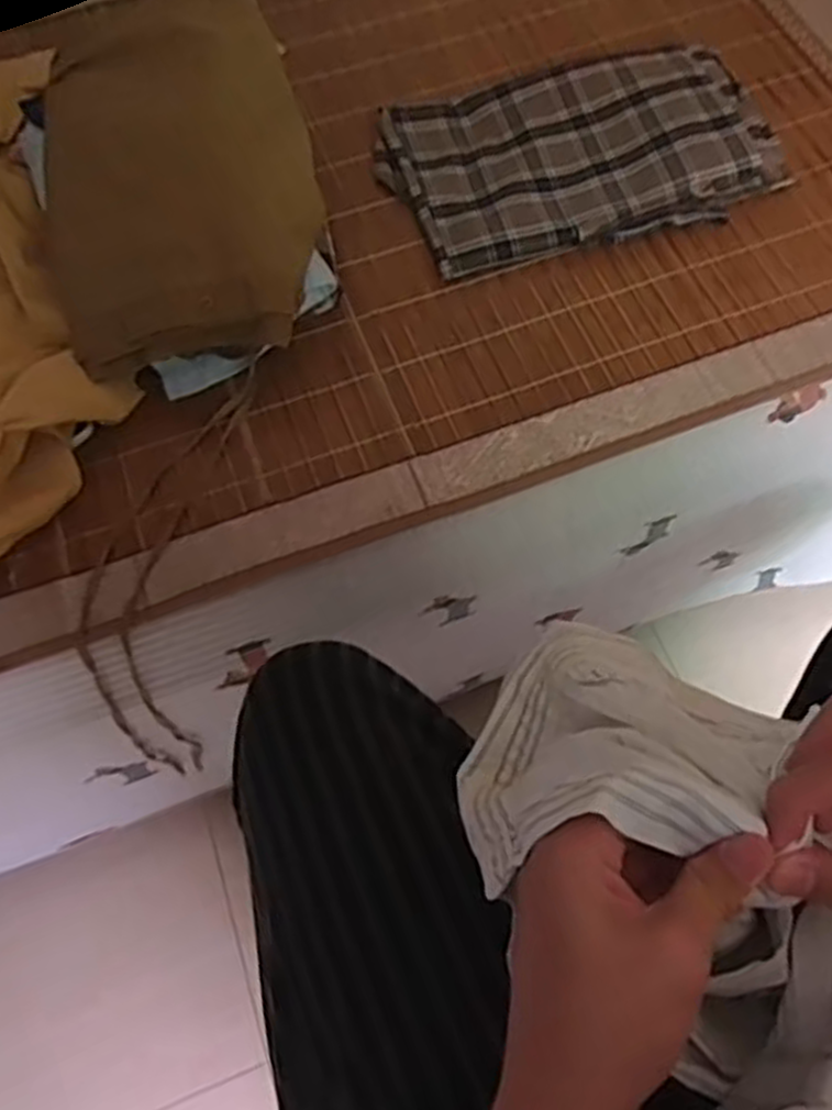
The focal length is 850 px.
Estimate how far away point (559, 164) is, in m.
0.758
